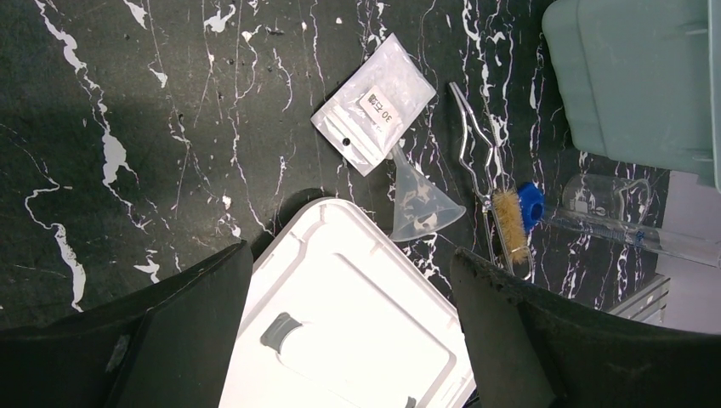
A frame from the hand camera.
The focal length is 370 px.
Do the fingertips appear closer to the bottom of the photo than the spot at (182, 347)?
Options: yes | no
no
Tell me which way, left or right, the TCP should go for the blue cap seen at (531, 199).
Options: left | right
right
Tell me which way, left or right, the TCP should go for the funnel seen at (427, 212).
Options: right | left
right
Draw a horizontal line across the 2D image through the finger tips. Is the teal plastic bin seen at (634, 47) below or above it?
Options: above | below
above
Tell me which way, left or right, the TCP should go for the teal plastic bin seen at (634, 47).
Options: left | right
right
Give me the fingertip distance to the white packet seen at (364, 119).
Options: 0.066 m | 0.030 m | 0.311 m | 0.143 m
0.143 m
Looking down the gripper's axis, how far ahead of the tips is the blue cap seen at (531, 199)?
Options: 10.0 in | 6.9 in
6.9 in
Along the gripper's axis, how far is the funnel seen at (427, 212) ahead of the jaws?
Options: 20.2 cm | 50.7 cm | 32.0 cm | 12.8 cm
12.8 cm
